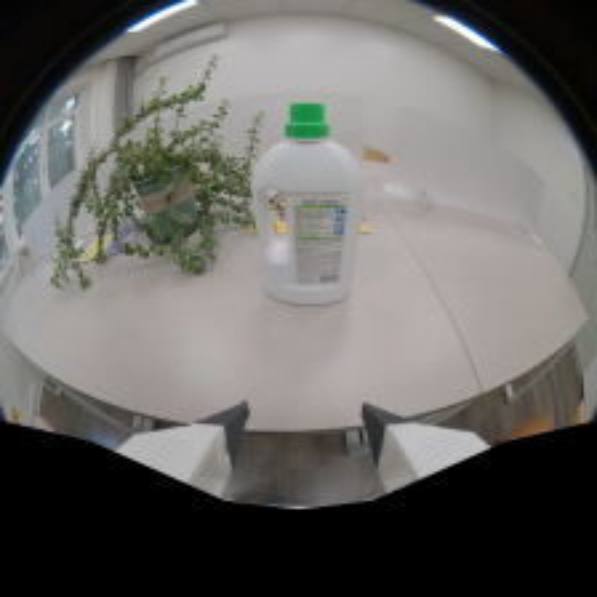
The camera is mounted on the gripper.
**Question:** Locate a potted plant and estimate the distance from the camera (inches).
**Answer:** 161,201, 15.4 in

**Question:** What's the straight distance from pixel 219,326 over to pixel 177,134? Report lengths in inches.
**Answer:** 17.4 in

**Question:** Find a detergent bottle and give the pixel.
**Answer:** 310,214

